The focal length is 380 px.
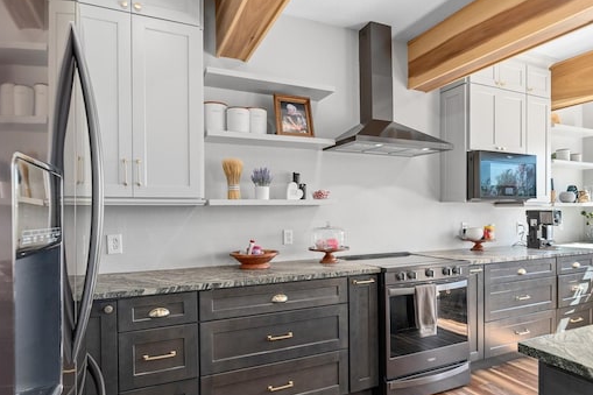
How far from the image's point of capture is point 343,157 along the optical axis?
328cm

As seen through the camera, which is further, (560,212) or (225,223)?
(560,212)

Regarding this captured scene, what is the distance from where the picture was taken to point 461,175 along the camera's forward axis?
11.4 ft

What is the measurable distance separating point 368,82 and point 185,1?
61.2 inches

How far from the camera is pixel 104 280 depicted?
2.28 metres

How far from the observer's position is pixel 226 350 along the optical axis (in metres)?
2.17

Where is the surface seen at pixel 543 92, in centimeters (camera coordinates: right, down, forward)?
(250, -106, 379)

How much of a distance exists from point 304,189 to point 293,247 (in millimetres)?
479

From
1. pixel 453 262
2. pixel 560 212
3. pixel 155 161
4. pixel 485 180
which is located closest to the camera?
pixel 155 161

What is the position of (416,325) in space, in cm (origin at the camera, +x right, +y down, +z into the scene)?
(85, 91, 263)

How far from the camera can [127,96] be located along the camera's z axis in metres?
2.27

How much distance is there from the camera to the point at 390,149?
3.18 meters

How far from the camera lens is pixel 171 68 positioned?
2378 millimetres

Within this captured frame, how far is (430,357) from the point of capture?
8.73 feet

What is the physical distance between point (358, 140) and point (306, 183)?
578 mm

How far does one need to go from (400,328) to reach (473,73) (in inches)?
92.4

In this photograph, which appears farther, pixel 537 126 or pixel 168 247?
pixel 537 126

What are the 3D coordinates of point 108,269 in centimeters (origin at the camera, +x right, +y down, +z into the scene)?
(-122, 47, 253)

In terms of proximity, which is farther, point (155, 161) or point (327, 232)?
point (327, 232)

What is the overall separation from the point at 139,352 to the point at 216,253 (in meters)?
0.94

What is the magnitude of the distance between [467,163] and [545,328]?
165 cm

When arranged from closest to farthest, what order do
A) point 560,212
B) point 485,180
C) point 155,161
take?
point 155,161 < point 485,180 < point 560,212

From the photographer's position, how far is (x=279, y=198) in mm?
3035
